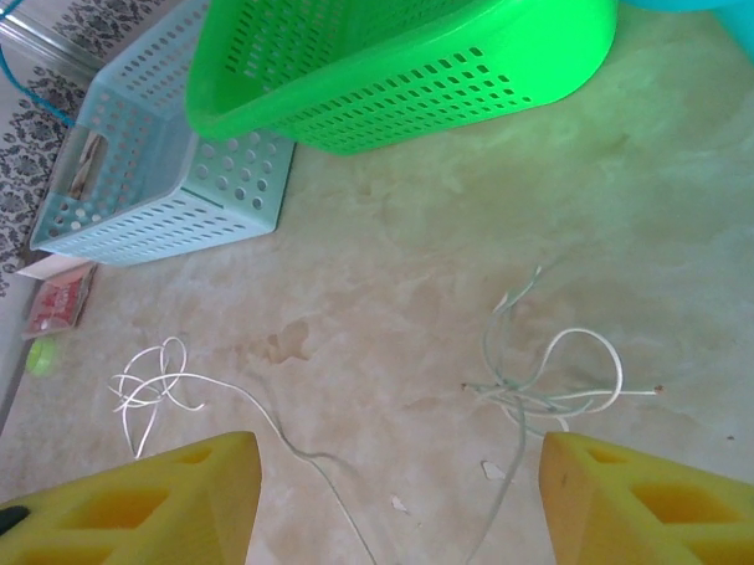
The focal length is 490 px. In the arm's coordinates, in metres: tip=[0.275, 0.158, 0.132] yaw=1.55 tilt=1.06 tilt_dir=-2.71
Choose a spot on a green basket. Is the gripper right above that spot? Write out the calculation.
Green basket: at (349, 61)
Where the gripper would land: (603, 479)
Gap right in the image: about -0.039 m
Gap up in the image: about 0.153 m
Image right, in the arm's axes = (cos(yaw), sin(yaw)) = (cos(1.55), sin(1.55)) = (0.021, 1.000)
Image up, in the arm's axes = (-sin(yaw), cos(yaw)) = (-1.000, 0.021)
Move = gap right * image right + gap up * image up = -0.039 * (0.021, 1.000) + 0.153 * (-1.000, 0.021) = (-0.154, -0.036) m
Goal = tip + move = (0.275, 0.158) + (-0.154, -0.036) = (0.121, 0.122) m
Distance to move = sqrt((-0.154)^2 + (-0.036)^2) = 0.158 m
Lined up (within 0.02 m)? 0.158 >= 0.02, so no
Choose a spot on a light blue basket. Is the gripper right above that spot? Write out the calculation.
Light blue basket: at (172, 191)
Where the gripper would land: (603, 479)
Gap right in the image: about -0.200 m
Gap up in the image: about 0.168 m
Image right, in the arm's axes = (cos(yaw), sin(yaw)) = (cos(1.55), sin(1.55)) = (0.021, 1.000)
Image up, in the arm's axes = (-sin(yaw), cos(yaw)) = (-1.000, 0.021)
Move = gap right * image right + gap up * image up = -0.200 * (0.021, 1.000) + 0.168 * (-1.000, 0.021) = (-0.172, -0.196) m
Goal = tip + move = (0.275, 0.158) + (-0.172, -0.196) = (0.103, -0.038) m
Distance to move = sqrt((-0.172)^2 + (-0.196)^2) = 0.261 m
Lined up (within 0.02 m)? 0.261 >= 0.02, so no
